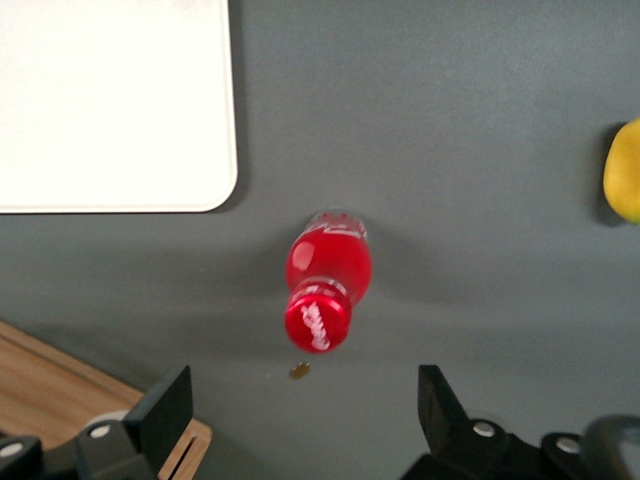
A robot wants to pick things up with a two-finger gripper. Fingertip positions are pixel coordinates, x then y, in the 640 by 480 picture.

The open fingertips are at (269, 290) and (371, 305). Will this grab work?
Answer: Yes

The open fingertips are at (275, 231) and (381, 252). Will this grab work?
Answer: No

